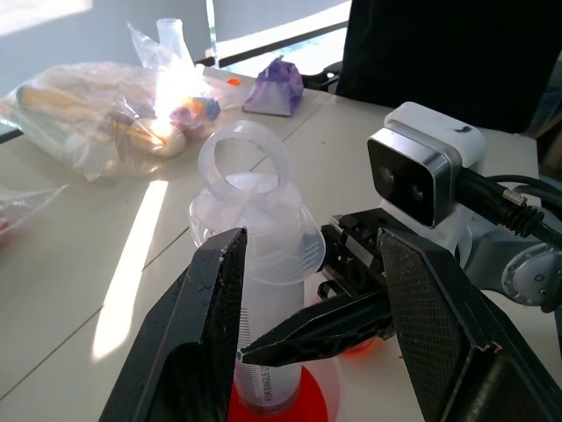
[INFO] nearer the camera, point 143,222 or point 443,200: point 443,200
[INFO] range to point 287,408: 215 millimeters
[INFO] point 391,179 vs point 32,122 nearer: point 391,179
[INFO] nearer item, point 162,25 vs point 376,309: point 376,309
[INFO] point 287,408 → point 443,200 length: 158 millimeters
